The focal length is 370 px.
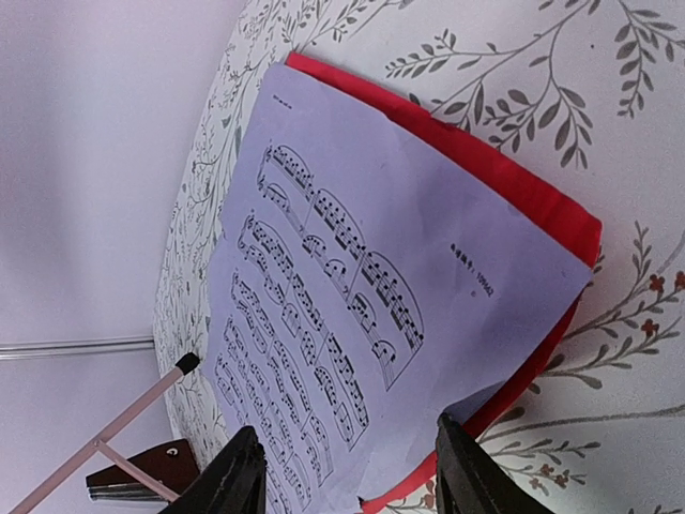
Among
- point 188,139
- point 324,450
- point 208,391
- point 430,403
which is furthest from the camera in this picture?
point 188,139

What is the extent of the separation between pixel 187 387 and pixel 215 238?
0.283m

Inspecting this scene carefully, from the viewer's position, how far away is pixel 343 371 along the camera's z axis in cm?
16.0

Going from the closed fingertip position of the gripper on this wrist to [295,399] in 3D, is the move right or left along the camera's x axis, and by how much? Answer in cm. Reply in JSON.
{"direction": "left", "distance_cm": 2.9}

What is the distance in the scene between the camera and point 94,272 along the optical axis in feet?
1.830

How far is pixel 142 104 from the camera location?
342 mm

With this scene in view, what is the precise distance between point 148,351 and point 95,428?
0.260m

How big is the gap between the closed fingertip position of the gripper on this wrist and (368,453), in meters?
0.062

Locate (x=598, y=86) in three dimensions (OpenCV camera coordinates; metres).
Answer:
(0.064, -0.042, 0.069)

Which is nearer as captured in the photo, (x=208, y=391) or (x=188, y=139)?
(x=208, y=391)

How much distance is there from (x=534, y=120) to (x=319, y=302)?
124 millimetres

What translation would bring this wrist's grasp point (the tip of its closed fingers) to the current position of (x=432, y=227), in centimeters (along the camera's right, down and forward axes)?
(2.7, -6.1, 2.1)

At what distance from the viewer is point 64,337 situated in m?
0.711

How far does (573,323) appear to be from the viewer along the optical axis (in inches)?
3.10

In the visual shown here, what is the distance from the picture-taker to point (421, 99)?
119 millimetres

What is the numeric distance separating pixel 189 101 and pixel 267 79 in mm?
218

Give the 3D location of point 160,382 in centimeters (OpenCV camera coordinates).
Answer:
(-20.9, 14.5, 36.1)

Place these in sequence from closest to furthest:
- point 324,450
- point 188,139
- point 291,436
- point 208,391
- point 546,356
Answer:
point 546,356 < point 324,450 < point 291,436 < point 208,391 < point 188,139

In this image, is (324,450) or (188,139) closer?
(324,450)

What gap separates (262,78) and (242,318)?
0.547ft

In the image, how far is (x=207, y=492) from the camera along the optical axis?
0.197ft

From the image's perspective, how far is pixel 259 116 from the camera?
209mm

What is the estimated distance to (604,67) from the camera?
67mm

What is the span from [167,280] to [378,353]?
1.716ft

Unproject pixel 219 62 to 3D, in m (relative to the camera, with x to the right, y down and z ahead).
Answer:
(-0.133, -0.206, 0.339)

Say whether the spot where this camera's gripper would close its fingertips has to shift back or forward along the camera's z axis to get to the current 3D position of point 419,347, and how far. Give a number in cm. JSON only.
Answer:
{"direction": "forward", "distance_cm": 2.7}

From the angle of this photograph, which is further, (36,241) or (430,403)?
(36,241)
